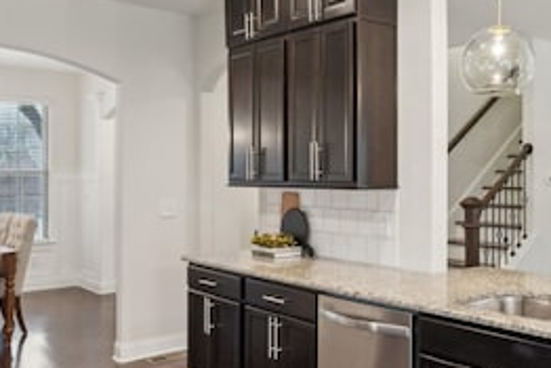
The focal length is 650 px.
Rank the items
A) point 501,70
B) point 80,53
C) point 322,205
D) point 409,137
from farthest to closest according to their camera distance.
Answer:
1. point 80,53
2. point 322,205
3. point 409,137
4. point 501,70

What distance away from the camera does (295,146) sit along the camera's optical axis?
4015 millimetres

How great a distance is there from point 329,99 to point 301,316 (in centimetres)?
125

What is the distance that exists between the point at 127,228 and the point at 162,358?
3.50 feet

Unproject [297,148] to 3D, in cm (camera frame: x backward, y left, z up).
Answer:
(-400, -15, 22)

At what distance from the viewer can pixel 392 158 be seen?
143 inches

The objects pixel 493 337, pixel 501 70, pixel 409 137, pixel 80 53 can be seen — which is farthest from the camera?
pixel 80 53

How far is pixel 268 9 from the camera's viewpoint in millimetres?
4214

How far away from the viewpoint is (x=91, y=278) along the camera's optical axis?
8.71m

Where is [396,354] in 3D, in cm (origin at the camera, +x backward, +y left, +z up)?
(-276, -53, -74)

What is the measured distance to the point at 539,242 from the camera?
6077 mm

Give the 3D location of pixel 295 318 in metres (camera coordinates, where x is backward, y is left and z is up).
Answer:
(-3.38, -0.12, -0.70)

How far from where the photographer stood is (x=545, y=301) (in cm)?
274

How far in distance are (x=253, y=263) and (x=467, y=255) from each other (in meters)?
2.19

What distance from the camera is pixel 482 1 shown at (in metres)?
4.83

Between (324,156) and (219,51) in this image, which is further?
(219,51)

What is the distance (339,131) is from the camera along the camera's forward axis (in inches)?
145

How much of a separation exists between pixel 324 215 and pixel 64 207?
5.67 meters

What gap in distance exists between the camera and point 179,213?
220 inches

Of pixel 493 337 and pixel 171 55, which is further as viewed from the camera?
pixel 171 55

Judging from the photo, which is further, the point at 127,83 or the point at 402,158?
the point at 127,83

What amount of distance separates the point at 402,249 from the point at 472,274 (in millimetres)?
420

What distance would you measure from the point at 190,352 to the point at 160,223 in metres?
1.41
